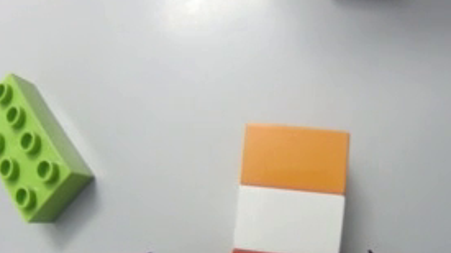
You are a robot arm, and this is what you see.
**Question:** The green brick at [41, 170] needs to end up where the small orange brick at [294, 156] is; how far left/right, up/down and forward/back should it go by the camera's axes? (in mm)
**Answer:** Right 96 millimeters; up 4 millimeters; back 21 millimeters.

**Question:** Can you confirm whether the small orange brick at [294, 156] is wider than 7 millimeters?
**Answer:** Yes.

